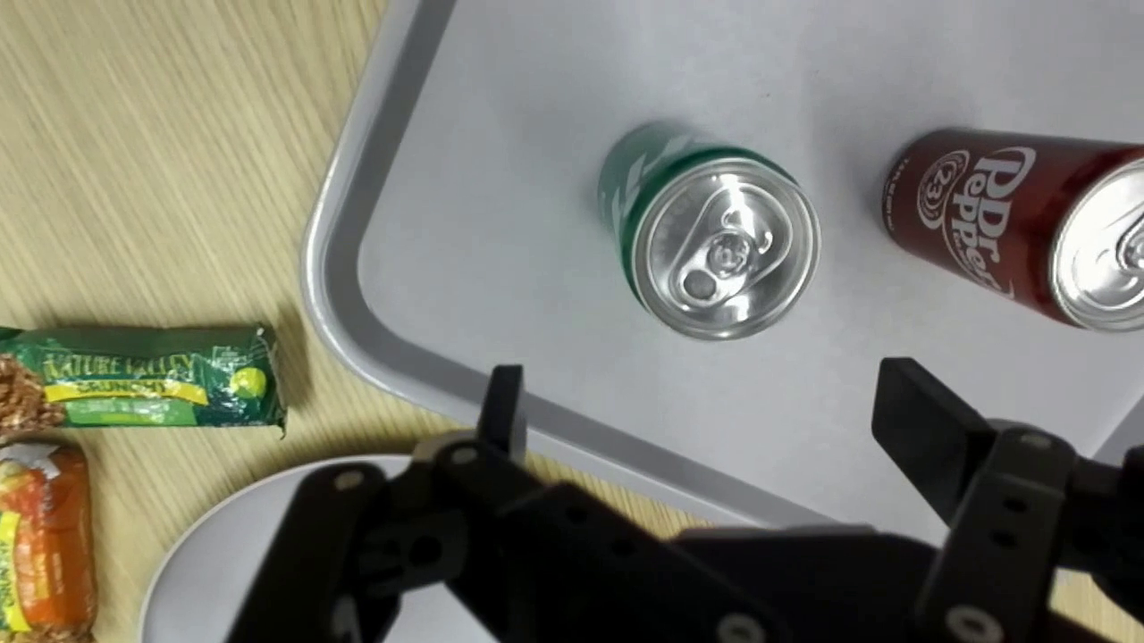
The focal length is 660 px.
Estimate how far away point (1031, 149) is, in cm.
21.4
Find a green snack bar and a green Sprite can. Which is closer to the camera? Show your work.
Green snack bar: pixel (125, 376), depth: about 27.4 cm
Green Sprite can: pixel (704, 208), depth: about 18.4 cm
Comparison: 18.4 < 27.4
Answer: green Sprite can
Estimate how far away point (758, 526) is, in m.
0.33
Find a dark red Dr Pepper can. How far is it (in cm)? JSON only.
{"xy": [1014, 206], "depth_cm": 20.3}
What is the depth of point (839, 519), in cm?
34.5
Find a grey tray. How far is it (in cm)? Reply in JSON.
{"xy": [462, 279], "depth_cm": 29.3}
